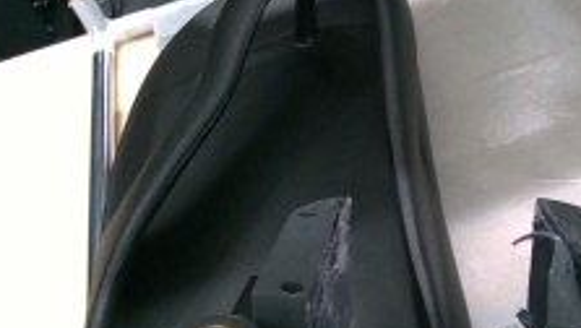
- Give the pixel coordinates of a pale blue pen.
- This photo doesn't show any pale blue pen.
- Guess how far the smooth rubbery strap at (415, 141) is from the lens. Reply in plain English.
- In this image, the depth of the smooth rubbery strap at (415, 141) is roughly 14.1 cm.
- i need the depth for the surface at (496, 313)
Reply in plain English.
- In this image, the depth of the surface at (496, 313) is roughly 15.1 cm.
